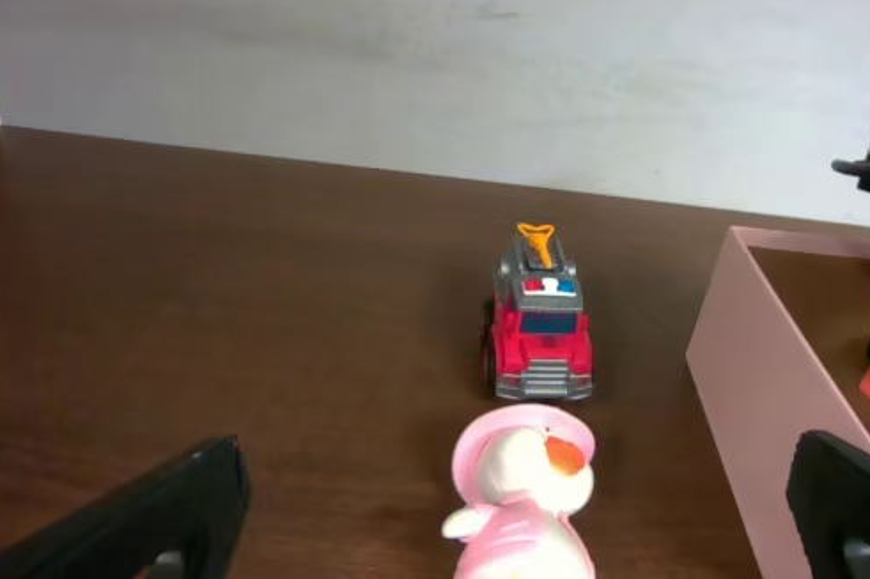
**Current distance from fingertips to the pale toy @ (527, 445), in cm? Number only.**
16

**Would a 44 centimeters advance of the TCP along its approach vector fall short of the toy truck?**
no

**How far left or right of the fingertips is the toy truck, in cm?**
1 right

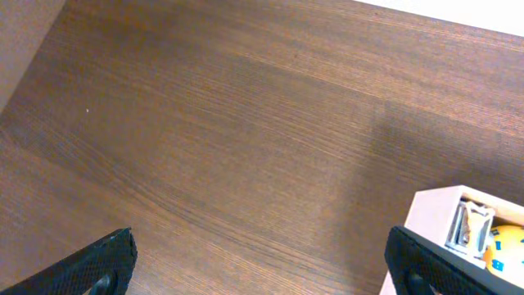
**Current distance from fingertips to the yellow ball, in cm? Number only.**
31

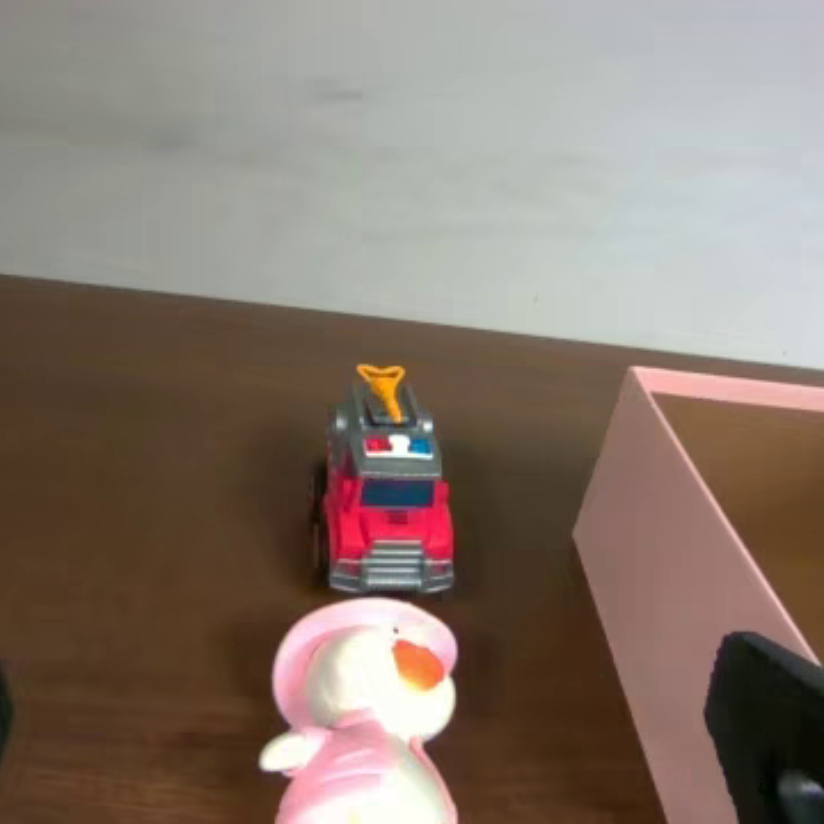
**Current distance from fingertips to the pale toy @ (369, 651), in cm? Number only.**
16

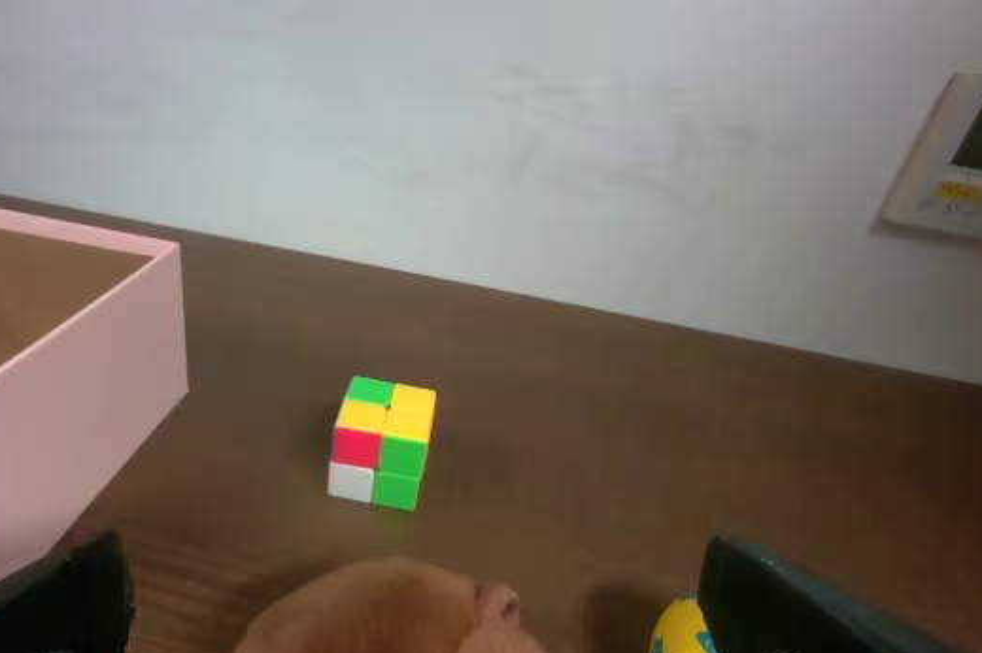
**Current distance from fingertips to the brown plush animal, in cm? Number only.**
13

